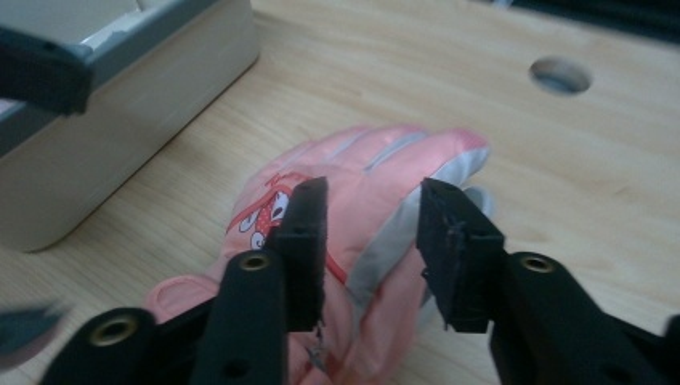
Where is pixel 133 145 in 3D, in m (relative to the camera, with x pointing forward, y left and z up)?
(0.239, 0.142, 0.032)

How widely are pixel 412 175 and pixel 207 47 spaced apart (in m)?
0.208

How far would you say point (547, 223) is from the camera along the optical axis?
223 millimetres

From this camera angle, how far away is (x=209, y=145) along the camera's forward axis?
26.9 cm

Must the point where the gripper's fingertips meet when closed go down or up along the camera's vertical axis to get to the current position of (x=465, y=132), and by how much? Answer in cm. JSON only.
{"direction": "up", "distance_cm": 3.4}

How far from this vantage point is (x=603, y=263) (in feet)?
0.681

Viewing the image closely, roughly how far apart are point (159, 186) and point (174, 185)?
10 millimetres

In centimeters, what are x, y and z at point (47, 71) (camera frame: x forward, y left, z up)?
(10.9, 9.2, 3.8)

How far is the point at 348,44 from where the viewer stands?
0.335 meters

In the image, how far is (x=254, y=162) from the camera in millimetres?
258

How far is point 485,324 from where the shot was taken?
0.259ft

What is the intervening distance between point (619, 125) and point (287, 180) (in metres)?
0.269

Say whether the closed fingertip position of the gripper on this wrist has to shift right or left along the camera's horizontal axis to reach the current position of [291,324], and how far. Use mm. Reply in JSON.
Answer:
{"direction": "left", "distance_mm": 20}

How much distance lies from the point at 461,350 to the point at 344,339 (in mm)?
96

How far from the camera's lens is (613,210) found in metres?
0.227

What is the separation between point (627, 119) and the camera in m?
0.271

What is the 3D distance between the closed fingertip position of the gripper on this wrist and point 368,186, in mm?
16

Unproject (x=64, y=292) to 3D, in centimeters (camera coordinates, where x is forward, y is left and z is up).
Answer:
(20.8, 16.5, -6.1)

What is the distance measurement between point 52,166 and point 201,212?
8.5 centimetres

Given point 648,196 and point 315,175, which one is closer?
point 315,175

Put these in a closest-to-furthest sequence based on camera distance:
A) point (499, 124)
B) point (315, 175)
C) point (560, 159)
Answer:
1. point (315, 175)
2. point (560, 159)
3. point (499, 124)

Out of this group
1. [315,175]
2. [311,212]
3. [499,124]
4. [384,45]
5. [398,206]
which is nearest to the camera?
[311,212]

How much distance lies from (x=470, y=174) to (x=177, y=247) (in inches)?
7.13

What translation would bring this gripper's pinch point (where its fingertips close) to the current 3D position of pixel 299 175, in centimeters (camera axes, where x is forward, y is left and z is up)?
(4.2, 2.7, 1.4)

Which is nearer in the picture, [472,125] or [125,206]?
[125,206]

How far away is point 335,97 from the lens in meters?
0.295

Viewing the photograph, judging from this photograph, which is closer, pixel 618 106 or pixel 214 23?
pixel 214 23
